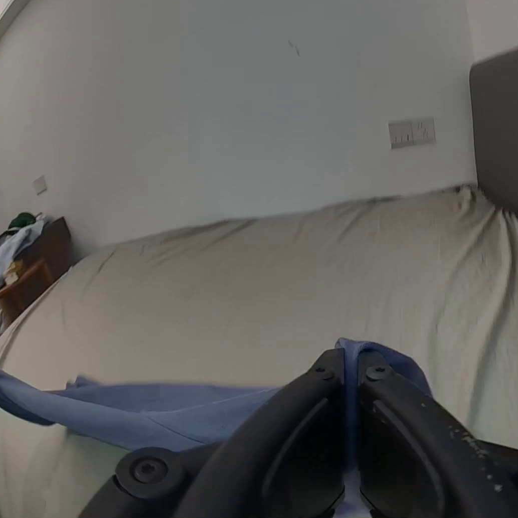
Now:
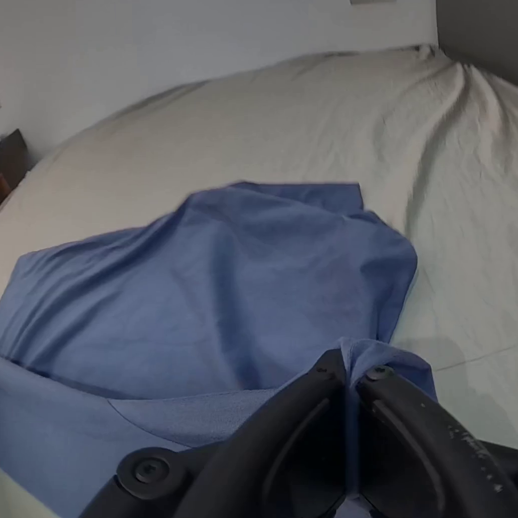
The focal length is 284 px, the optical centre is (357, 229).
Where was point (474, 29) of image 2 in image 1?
[515, 177]
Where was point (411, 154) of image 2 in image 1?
[463, 379]
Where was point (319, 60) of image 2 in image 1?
[363, 209]
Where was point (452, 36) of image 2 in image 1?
[491, 177]
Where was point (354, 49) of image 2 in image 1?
[397, 193]
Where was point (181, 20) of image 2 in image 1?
[228, 155]
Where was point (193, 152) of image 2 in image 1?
[249, 340]
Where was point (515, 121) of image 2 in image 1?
out of view
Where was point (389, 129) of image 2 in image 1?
[442, 338]
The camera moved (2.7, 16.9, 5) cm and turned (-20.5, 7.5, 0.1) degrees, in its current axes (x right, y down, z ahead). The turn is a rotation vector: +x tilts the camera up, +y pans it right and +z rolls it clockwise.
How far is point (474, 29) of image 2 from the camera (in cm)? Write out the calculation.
Match in image 1: (515, 177)
Lens distortion: too large to triangulate
Estimated depth ≈ 65.6 cm
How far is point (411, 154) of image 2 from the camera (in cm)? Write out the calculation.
Match in image 1: (463, 379)
Lens distortion: too large to triangulate
Estimated depth ≈ 35.7 cm
